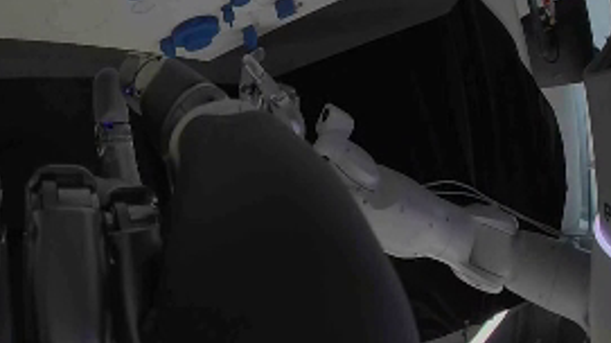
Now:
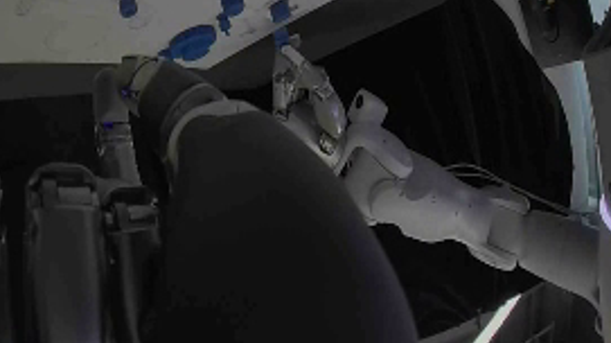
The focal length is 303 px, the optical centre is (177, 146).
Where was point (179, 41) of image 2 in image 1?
[182, 30]
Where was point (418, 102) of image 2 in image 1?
[416, 111]
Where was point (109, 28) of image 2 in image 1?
[113, 10]
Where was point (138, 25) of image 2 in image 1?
[143, 9]
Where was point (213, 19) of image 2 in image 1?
[217, 9]
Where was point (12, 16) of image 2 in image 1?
out of view
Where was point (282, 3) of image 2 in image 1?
out of view
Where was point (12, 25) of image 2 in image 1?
[15, 0]
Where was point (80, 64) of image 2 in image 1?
[81, 46]
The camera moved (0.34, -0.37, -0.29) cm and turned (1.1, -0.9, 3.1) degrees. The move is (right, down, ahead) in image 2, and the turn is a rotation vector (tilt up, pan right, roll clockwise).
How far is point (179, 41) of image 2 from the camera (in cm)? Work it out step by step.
In image 1: (182, 30)
Lens distortion: too large to triangulate
Depth ≈ 35.3 cm
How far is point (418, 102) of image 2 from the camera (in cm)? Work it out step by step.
In image 1: (416, 111)
Lens distortion: too large to triangulate
Depth ≈ 95.1 cm
